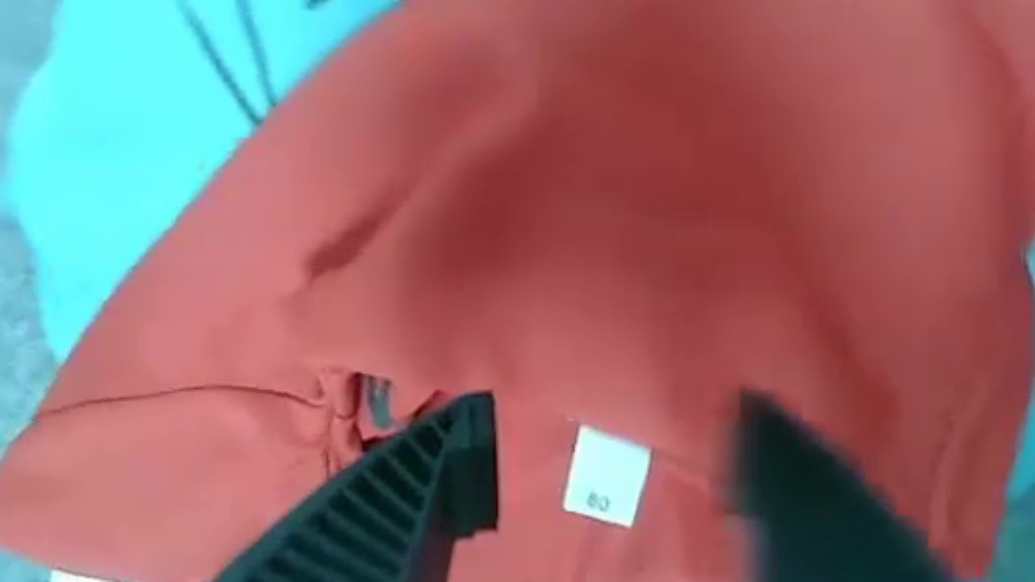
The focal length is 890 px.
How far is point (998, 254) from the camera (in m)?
0.181
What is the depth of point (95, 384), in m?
0.196
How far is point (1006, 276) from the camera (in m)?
0.183
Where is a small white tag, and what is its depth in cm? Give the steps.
Pixel: (605, 484)
Edge pixels: (596, 517), (617, 437)
Size in pixels = sqrt((617 - 596)**2 + (517 - 437)**2) = 83 px
Real size ~ 1.5 cm
Distance from the camera = focal length * real size / size in pixels = 890 * 1.5 / 83 = 16.1 cm
